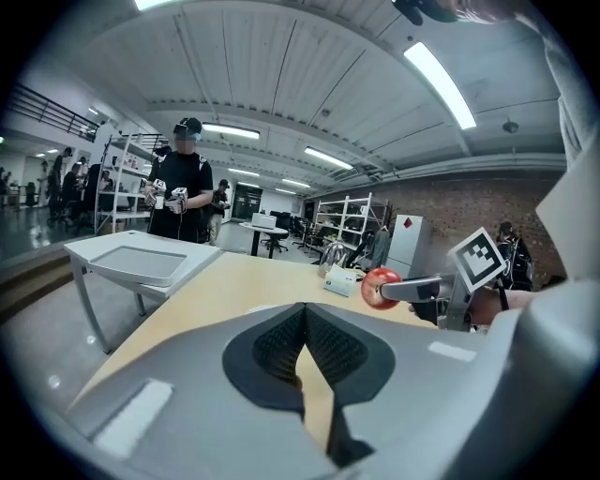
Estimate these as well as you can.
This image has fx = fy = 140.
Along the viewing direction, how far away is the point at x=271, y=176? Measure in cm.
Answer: 516.0
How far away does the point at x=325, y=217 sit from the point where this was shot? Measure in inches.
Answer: 207.5
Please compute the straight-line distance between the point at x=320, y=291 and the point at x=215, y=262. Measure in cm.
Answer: 55.2
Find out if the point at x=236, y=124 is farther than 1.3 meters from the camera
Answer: yes
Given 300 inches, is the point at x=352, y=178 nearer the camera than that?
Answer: yes
